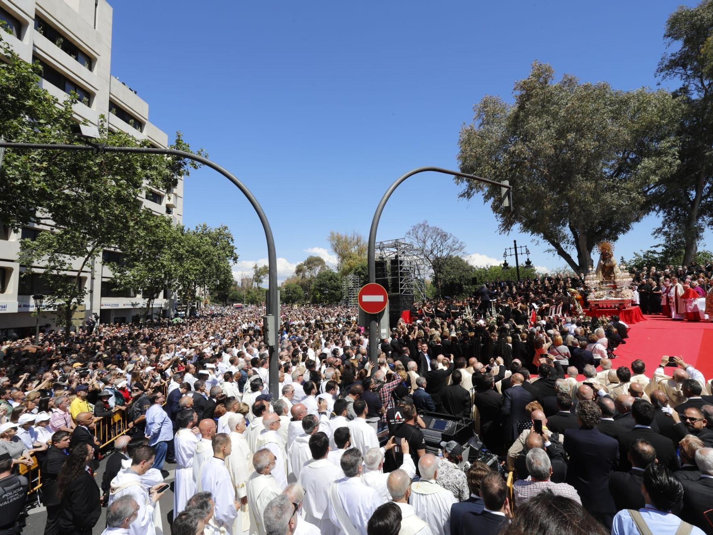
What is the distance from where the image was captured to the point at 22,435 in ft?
22.0

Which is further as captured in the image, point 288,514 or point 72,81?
point 72,81

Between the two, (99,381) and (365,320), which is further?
(99,381)

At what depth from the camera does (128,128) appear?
41.6m

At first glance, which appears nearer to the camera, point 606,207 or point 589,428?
point 589,428

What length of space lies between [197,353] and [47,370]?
179 inches

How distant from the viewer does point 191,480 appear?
16.0 feet

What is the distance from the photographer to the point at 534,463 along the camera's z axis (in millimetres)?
3332

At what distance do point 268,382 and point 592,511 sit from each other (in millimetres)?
7256

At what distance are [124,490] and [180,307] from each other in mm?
59753

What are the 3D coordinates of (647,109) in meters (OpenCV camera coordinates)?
(20.13, -10.90, 26.76)

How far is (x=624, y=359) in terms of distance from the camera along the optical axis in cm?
1150

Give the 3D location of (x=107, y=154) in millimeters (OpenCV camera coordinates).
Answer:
(-10128, -4592, 16213)

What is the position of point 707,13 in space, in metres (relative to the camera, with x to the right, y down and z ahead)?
(24.24, -17.57, 26.64)

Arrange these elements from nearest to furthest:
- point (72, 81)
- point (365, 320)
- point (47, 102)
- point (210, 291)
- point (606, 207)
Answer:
point (365, 320) → point (47, 102) → point (606, 207) → point (72, 81) → point (210, 291)

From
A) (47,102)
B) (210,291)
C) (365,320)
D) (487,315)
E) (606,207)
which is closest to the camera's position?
(365,320)

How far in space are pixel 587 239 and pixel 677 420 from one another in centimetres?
3020

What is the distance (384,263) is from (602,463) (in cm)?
1715

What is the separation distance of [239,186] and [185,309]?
5396 centimetres

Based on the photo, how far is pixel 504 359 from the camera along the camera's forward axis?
1073 cm

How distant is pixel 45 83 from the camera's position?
2940 centimetres

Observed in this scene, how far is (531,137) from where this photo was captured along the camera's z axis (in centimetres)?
2511

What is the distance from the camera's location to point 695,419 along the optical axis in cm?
402
